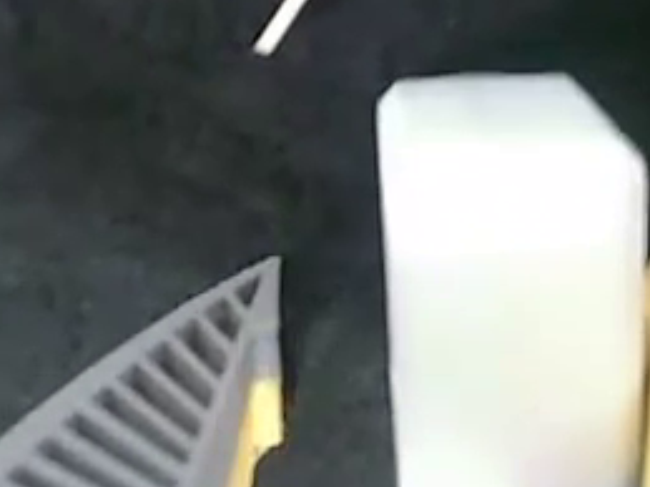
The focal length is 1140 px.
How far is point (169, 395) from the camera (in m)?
0.103
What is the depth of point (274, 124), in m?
0.122
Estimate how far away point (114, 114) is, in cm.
12.3
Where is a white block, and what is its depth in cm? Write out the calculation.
Pixel: (510, 181)
Opposite edges: (392, 375), (643, 375)
Apparent size = 643 − 392 = 251 px
Actual size ≈ 2.2 cm
Distance from the camera = focal length × actual size / apparent size = 1140 × 2.2 / 251 = 10.0 cm
